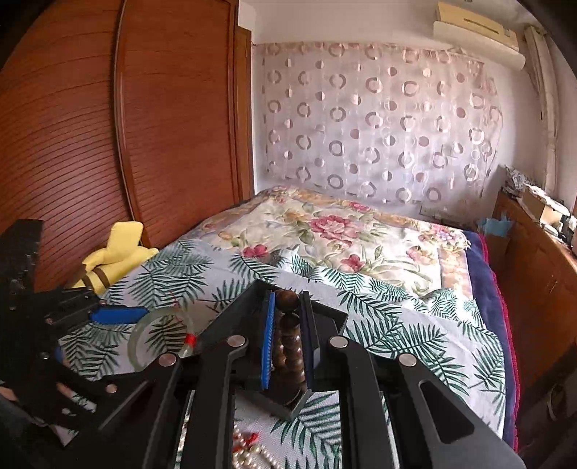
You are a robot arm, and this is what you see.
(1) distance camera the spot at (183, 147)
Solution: ~0.95 metres
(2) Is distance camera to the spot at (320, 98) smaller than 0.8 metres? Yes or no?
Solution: no
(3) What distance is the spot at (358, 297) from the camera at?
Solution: ~0.32 metres
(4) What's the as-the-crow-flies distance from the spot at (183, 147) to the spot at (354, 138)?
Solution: ~1.43 metres
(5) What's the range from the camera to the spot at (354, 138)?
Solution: ~1.79 metres
